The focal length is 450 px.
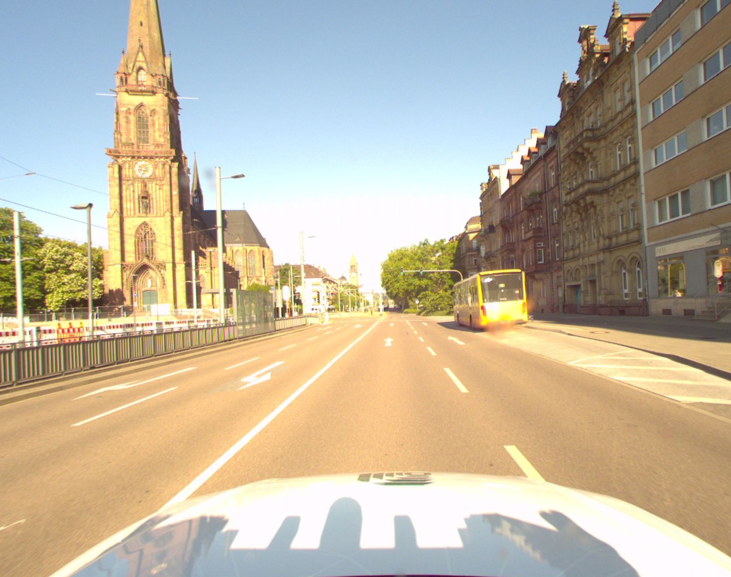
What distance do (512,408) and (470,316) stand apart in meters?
21.5

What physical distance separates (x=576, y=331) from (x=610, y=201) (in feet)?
59.6

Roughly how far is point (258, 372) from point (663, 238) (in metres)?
25.0

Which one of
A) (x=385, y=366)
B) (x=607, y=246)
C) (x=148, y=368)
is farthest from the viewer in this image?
(x=607, y=246)

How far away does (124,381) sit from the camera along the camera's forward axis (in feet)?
39.2

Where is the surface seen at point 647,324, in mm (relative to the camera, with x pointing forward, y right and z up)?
(20496, 13287, -1670)

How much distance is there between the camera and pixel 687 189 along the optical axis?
2427 cm

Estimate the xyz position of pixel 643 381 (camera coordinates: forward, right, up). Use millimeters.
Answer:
(7968, 5113, -1683)

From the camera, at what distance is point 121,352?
561 inches

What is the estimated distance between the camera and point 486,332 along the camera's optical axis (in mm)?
23621

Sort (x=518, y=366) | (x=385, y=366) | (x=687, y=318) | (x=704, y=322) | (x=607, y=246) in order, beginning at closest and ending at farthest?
(x=518, y=366) → (x=385, y=366) → (x=704, y=322) → (x=687, y=318) → (x=607, y=246)

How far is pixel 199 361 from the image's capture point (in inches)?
642

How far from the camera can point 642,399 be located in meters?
6.74

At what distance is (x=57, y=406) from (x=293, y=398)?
15.6 ft

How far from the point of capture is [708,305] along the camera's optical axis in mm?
21976

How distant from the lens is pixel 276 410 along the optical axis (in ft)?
22.8

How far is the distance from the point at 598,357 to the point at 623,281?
2338 centimetres

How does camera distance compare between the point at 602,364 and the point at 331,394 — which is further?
the point at 602,364

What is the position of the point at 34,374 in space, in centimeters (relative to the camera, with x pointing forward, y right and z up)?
(1088, -768, -201)

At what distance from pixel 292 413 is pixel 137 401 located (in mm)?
3940

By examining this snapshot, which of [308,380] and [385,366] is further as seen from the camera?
[385,366]

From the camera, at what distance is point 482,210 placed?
2998 inches

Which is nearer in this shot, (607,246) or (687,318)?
(687,318)
